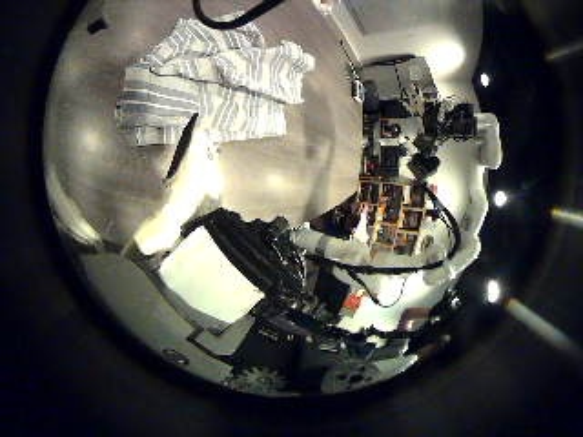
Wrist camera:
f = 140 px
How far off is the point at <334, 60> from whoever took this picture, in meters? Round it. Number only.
0.72
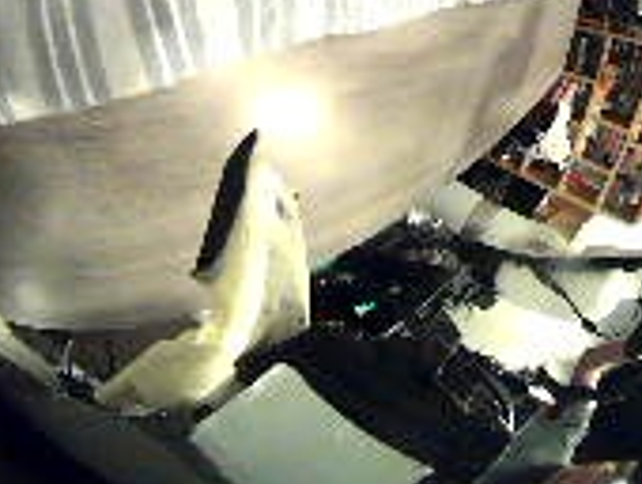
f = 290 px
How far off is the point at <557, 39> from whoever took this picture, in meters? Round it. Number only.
0.44
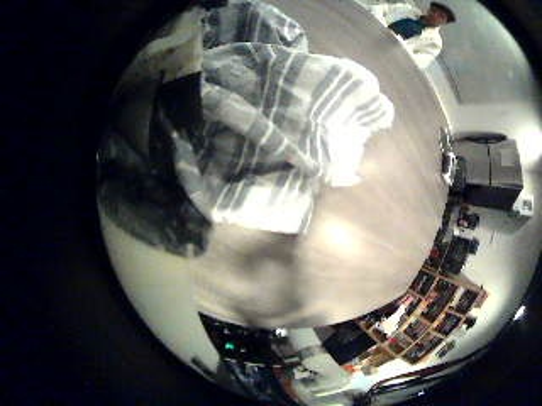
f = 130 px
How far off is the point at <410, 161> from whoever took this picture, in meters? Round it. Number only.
0.35
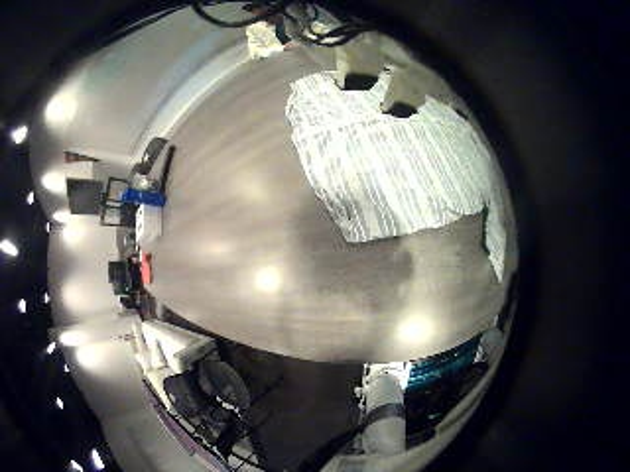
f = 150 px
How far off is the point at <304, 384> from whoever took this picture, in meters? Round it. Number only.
1.02
